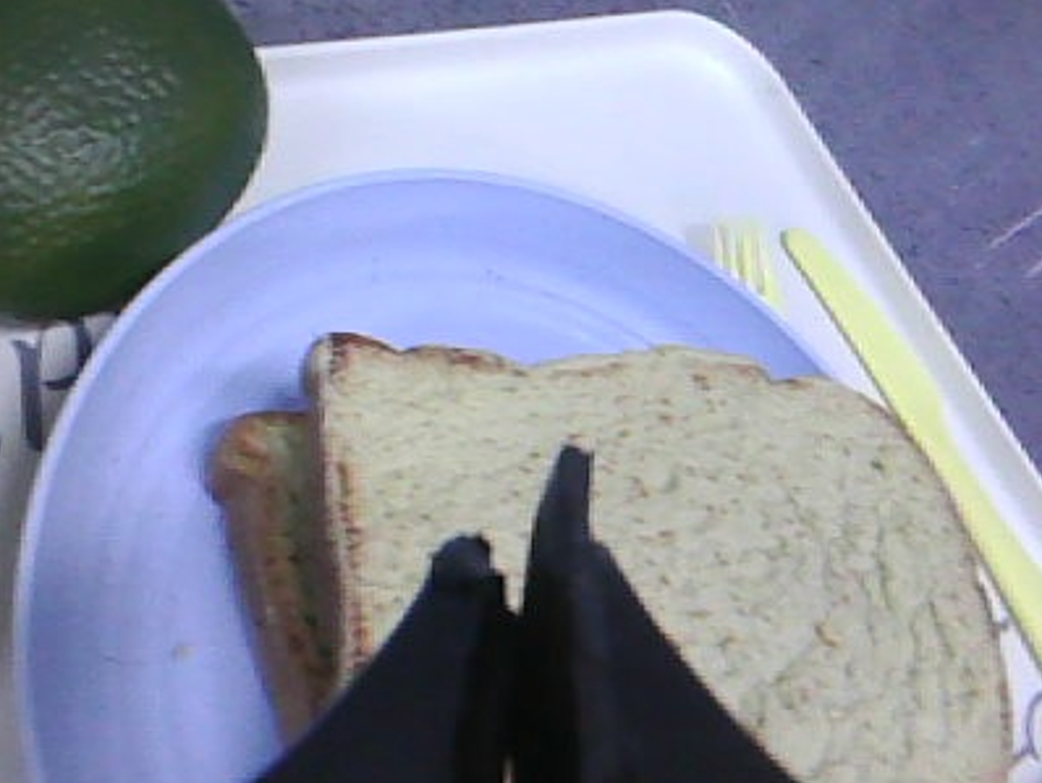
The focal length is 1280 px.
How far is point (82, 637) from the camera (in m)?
0.23
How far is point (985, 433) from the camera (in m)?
0.41
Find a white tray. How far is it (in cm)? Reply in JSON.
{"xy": [653, 113], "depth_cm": 42.1}
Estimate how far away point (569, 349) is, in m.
0.34
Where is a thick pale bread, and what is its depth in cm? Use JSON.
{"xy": [791, 540], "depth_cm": 26.2}
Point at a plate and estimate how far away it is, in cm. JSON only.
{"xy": [147, 716], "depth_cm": 25.0}
